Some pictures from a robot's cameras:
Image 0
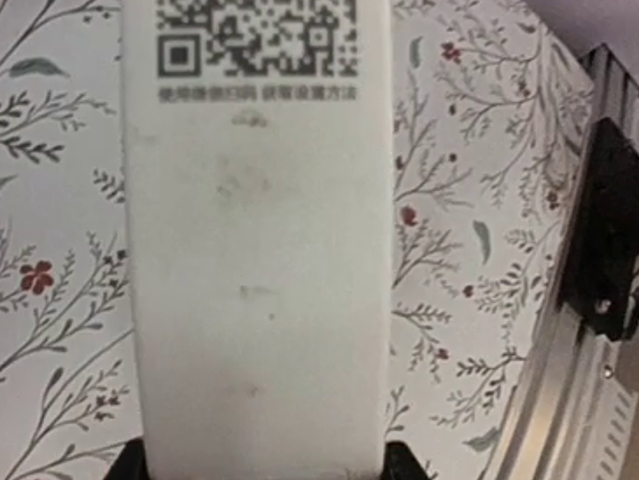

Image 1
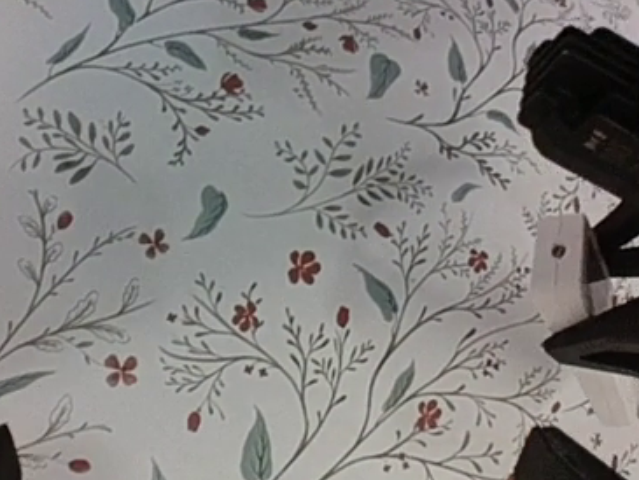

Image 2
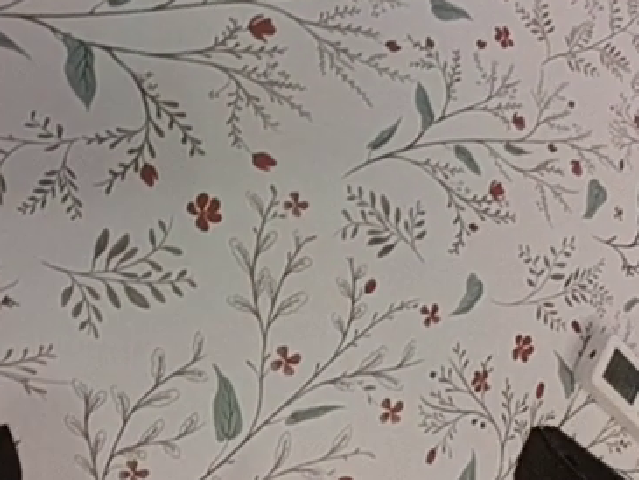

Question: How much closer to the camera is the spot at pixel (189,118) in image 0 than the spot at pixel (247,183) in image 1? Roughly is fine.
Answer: 8 inches

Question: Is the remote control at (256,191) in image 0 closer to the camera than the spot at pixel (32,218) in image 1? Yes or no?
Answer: Yes

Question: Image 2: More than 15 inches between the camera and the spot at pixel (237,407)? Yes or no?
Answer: No

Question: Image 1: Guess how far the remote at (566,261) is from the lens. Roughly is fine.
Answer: 8 inches

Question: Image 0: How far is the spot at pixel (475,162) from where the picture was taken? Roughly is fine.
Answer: 15 inches

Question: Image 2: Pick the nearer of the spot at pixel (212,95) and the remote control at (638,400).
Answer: The spot at pixel (212,95)

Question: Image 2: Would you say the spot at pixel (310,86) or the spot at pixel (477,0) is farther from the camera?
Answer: The spot at pixel (477,0)

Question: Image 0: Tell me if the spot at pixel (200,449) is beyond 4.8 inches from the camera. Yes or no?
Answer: No

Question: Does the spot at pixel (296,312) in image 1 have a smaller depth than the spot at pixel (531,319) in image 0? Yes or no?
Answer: Yes

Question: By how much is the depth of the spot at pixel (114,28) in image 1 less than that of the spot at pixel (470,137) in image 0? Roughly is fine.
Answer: 5 inches

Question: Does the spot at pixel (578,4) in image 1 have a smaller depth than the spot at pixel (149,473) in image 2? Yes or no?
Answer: No

